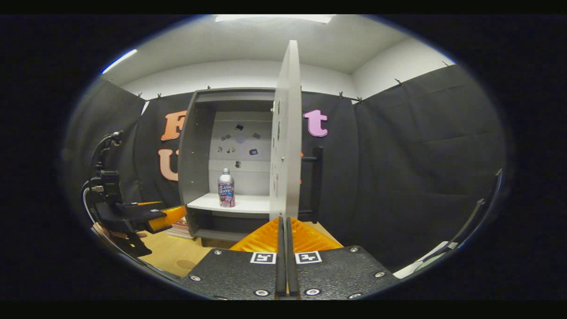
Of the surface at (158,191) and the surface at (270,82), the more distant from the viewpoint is the surface at (270,82).
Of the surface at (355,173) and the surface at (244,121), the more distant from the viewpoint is the surface at (355,173).
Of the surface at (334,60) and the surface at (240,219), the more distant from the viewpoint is the surface at (334,60).
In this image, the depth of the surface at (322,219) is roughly 111.4 centimeters.
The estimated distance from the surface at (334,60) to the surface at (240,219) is 286.7 centimeters.
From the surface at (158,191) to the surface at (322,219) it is 141.5 centimeters.
